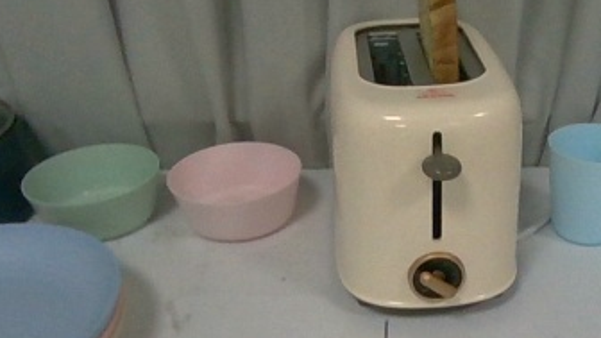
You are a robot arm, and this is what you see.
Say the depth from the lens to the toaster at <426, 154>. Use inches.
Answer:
Approx. 17.6 inches
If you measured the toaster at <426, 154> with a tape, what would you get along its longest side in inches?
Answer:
Approx. 7.0 inches
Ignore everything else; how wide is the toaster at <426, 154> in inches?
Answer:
Approx. 4.9 inches
